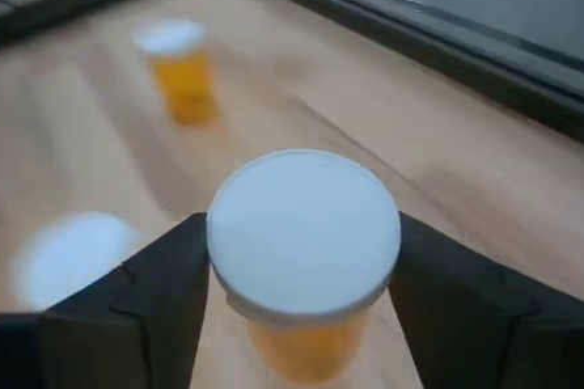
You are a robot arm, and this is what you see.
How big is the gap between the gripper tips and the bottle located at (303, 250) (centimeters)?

2.0 centimeters

